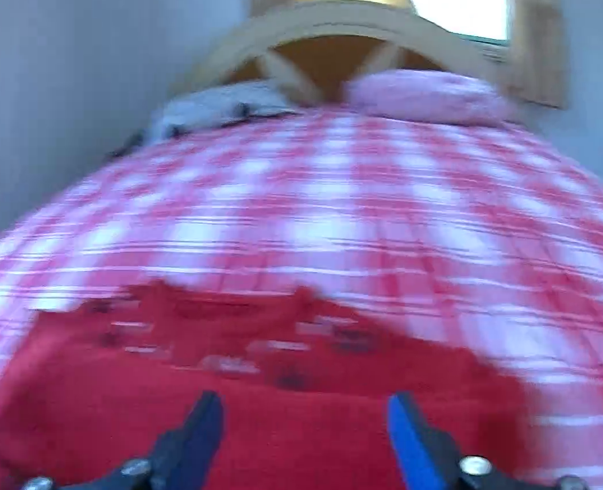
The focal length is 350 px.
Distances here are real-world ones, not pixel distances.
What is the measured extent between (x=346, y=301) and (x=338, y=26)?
5.045 ft

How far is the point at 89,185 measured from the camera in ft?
2.716

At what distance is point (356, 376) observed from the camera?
0.690 feet

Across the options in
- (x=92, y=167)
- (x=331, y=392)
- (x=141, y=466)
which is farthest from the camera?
(x=92, y=167)

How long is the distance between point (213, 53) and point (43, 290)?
1.577m

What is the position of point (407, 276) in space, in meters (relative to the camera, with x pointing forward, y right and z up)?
(0.319, 0.099, -0.027)

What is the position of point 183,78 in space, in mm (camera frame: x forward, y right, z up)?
(1638, -608, 903)

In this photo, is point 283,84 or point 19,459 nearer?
point 19,459

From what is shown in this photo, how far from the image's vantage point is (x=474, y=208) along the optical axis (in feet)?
1.490

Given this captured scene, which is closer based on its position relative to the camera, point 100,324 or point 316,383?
point 316,383

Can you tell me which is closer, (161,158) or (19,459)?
(19,459)

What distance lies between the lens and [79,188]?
0.839 m

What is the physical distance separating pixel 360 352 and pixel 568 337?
18.5cm

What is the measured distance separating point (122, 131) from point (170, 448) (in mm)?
2128

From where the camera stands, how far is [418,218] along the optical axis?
16.79 inches

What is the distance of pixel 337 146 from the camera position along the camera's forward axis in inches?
31.31

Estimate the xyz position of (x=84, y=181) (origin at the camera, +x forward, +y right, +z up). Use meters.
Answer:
(0.901, -0.645, 0.219)

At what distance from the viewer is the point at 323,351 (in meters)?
0.236

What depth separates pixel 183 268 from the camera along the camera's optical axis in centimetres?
36.8

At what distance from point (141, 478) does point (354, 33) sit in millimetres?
1712

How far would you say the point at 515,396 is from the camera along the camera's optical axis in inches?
7.03

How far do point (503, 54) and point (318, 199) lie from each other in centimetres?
151.9

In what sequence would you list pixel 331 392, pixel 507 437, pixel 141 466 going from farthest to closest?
1. pixel 331 392
2. pixel 507 437
3. pixel 141 466
